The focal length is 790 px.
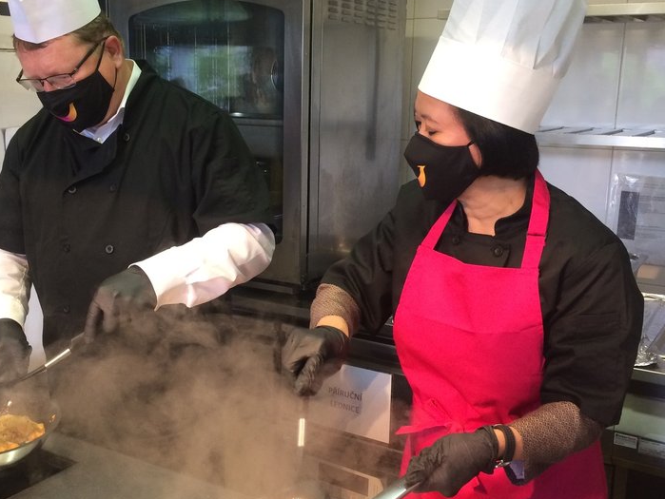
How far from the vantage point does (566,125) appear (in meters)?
2.55

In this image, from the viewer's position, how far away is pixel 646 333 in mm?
2126

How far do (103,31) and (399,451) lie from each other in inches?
52.4

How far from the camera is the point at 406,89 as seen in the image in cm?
281

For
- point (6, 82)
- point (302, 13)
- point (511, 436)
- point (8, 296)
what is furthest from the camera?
point (6, 82)

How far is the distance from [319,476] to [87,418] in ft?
2.48

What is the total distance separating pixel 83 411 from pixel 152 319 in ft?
0.93

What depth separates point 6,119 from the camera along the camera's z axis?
9.92 ft

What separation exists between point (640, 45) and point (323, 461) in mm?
1566

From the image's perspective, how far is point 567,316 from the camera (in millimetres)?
1446

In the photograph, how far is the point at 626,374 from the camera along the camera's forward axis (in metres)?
1.40

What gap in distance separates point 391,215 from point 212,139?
0.47 m

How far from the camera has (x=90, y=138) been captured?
6.17 feet

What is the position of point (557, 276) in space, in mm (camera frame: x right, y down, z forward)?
(408, 49, 1454)

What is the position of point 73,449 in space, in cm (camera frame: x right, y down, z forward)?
(-51, 40, 155)

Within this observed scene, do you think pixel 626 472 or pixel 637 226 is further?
pixel 637 226

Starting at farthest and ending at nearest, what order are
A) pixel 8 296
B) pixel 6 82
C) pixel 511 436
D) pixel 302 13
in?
1. pixel 6 82
2. pixel 302 13
3. pixel 8 296
4. pixel 511 436

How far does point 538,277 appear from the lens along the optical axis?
146cm

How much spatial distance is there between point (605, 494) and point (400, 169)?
1494 mm

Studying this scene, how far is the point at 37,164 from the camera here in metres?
1.91

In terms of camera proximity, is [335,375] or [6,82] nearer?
[335,375]

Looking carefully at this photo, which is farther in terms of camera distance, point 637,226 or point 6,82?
point 6,82

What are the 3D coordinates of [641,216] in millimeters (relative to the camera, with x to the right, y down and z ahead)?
(955, -103, 2483)
